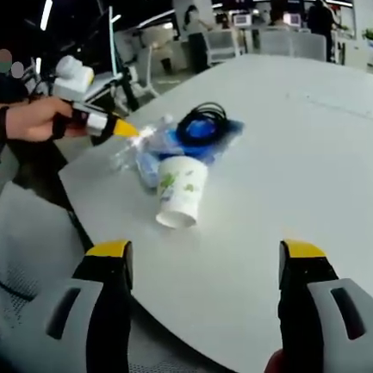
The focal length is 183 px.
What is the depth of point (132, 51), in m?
3.89
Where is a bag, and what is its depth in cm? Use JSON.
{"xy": [203, 153], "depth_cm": 32.0}
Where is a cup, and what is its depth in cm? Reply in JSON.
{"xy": [178, 190], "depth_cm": 21.9}
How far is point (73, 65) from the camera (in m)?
0.21
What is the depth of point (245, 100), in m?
0.48
